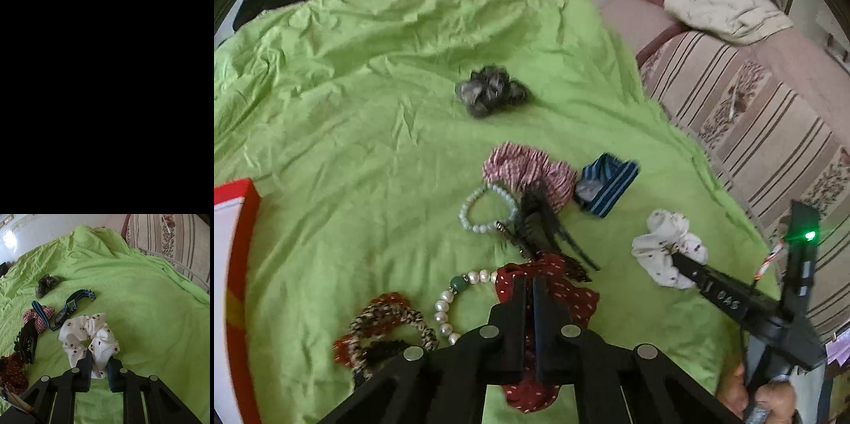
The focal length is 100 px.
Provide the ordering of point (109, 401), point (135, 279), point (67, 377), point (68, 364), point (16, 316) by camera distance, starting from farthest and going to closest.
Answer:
point (16, 316) → point (135, 279) → point (68, 364) → point (109, 401) → point (67, 377)

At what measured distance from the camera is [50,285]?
293 mm

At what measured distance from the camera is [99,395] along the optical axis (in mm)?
95

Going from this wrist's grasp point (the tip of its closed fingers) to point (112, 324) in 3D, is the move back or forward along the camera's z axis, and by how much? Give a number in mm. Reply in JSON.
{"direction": "forward", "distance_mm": 35}

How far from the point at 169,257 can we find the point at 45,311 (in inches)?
15.00

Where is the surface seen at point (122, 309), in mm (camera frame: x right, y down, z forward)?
(31, -17, 176)

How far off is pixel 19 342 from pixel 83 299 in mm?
172

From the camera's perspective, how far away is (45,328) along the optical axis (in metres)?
0.184

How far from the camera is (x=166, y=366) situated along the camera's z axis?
10.1 cm

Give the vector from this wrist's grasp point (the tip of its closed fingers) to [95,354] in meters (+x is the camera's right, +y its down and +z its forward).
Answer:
(-0.002, -0.008, -0.026)

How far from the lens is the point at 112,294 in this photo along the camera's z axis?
209 millimetres

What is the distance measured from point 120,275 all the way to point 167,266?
0.526 ft

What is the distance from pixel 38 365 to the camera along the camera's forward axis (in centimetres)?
13.2

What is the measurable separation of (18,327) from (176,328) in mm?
382

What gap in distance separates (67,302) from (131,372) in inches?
7.56

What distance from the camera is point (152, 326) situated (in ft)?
0.470

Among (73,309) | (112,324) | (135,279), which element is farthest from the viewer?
(135,279)

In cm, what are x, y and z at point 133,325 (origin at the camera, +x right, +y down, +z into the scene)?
(4.5, 1.0, 15.2)

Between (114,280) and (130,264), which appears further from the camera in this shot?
(130,264)

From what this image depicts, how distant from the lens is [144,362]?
11.3 centimetres

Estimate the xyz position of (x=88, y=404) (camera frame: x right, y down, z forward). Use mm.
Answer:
(-19, 106, 88)

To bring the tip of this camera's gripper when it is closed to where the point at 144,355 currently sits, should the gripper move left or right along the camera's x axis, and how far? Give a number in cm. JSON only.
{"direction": "right", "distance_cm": 6.2}

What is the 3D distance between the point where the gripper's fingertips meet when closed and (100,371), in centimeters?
3.0

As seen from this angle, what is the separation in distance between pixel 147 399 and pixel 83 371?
5.8 centimetres

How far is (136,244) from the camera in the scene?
32.0 cm

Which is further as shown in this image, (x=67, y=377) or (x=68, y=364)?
(x=68, y=364)

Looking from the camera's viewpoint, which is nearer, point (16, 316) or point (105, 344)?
point (105, 344)
